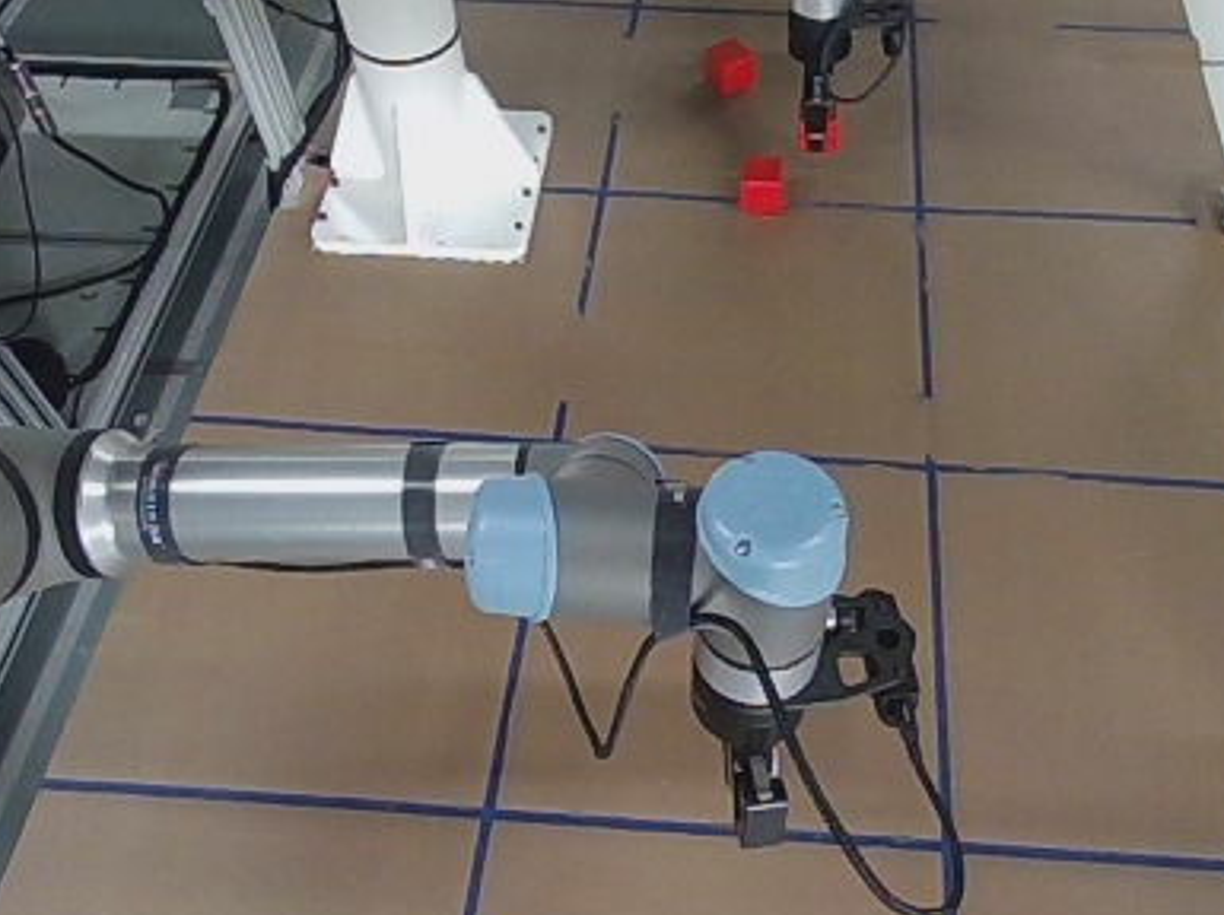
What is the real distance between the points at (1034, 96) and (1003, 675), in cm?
88.0
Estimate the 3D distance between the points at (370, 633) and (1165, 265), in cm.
100.4
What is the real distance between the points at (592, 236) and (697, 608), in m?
0.930
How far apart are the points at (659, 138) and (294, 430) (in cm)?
62.2
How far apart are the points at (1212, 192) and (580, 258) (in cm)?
79.5
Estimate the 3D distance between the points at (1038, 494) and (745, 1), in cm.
91.9
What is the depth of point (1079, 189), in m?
1.494
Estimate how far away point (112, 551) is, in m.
0.728
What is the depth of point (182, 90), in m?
2.793
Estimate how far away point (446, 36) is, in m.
1.278
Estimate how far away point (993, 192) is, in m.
1.489
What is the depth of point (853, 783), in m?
1.036
